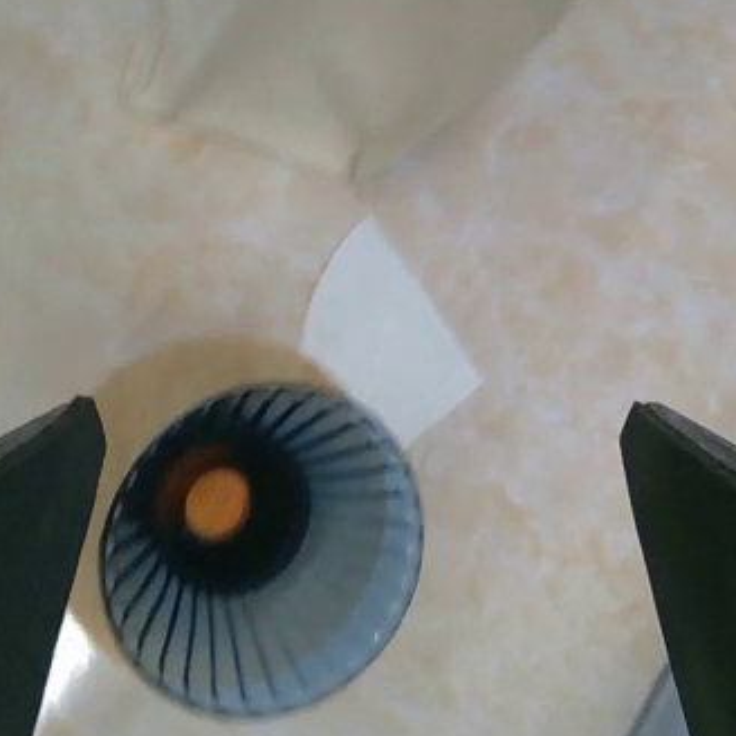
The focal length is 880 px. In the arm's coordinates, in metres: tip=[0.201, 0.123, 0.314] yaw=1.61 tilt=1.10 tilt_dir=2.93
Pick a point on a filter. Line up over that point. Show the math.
Filter: pixel (261, 548)
Going straight down, the gripper lands at: (152, 433)
Error right in the image ≈ 0.041 m
Error up in the image ≈ -0.040 m
Image right, in the arm's axes = (cos(yaw), sin(yaw)) = (cos(1.61), sin(1.61)) = (-0.039, 0.999)
Image up, in the arm's axes = (-sin(yaw), cos(yaw)) = (-0.999, -0.039)
Move = error right × image right + error up × image up = 0.041 × (-0.039, 0.999) + (-0.040) × (-0.999, -0.039) = (0.038, 0.043) m
Goal = tip + move = (0.201, 0.123) + (0.038, 0.043) = (0.239, 0.166) m
Distance to move = √(0.038² + 0.043²) = 0.057 m
Lined up before moving (within 0.02 m)? 0.057 ≥ 0.02, so no
